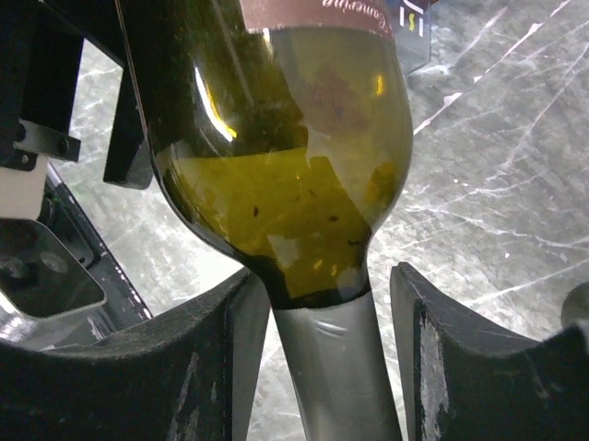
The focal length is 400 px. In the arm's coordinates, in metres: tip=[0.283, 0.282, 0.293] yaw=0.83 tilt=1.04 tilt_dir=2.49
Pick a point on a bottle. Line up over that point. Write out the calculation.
Bottle: pixel (267, 76)
Where the gripper would land: (331, 268)
Offset right in the picture ≈ 0.000 m
Offset up in the picture ≈ 0.039 m
Picture right, in the arm's axes = (cos(yaw), sin(yaw)) = (cos(0.83), sin(0.83)) = (0.675, 0.738)
Picture up, in the arm's axes = (-sin(yaw), cos(yaw)) = (-0.738, 0.675)
Move = offset right × picture right + offset up × picture up = 0.000 × (0.675, 0.738) + 0.039 × (-0.738, 0.675) = (-0.029, 0.026) m
New position = tip + move = (0.283, 0.282) + (-0.029, 0.026) = (0.254, 0.308) m
Length of the move = √((-0.029)² + 0.026²) = 0.039 m
Lined up before the move (within 0.02 m)? 0.039 ≥ 0.02, so no
